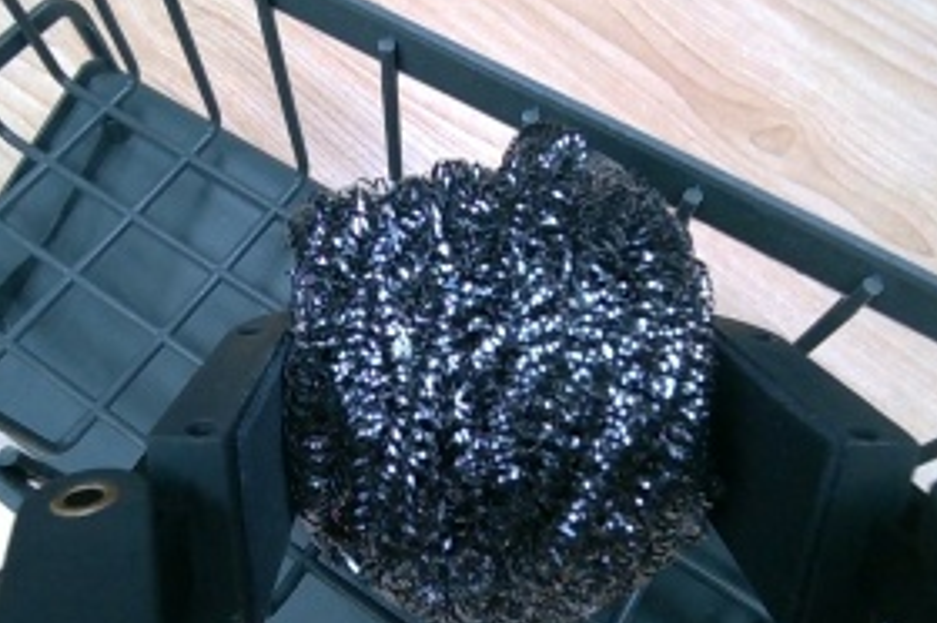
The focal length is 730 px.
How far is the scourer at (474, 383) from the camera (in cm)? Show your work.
True span: about 5.0 cm
Opposite edges: (285, 387), (710, 380)
Span in pixels = sqrt((710 - 285)^2 + (387 - 380)^2) = 425 px
Depth = focal length * true span / span in pixels = 730 * 5.0 / 425 = 8.6 cm
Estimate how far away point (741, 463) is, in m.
0.085
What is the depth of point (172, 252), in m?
0.193
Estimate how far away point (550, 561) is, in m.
0.080
